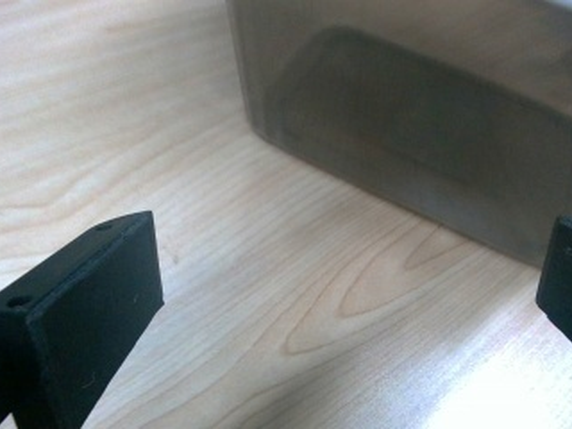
### Range to the box wall seen at 433,134?
[A] 231 mm
[B] 150 mm
[B]

### how far apart the spot at pixel 49,106 and the box wall seen at 433,134
[A] 101 mm
[B] 198 mm
[B]

### what depth is the spot at pixel 524,299 at
[A] 318 mm
[B] 171 mm
[B]

### How far is the spot at pixel 499,297 from me, looking through this camera?
[A] 171 mm
[B] 357 mm
[A]

### Estimate how far the spot at pixel 499,297 lies from the spot at pixel 59,140 in the physical scene.
[A] 75 mm
[B] 228 mm
[C] 130 mm
[D] 43 mm
[B]

### Let me check the distance from the spot at pixel 319,369 to the spot at pixel 95,181.
[A] 260 mm
[B] 136 mm
[C] 71 mm
[B]

### Need the farther of the spot at pixel 319,369 and the spot at pixel 59,140 from the camera.
[A] the spot at pixel 59,140
[B] the spot at pixel 319,369
[A]

### Say which is nearer to the lens: the spot at pixel 49,106 or the spot at pixel 190,229.
[A] the spot at pixel 190,229
[B] the spot at pixel 49,106
[A]

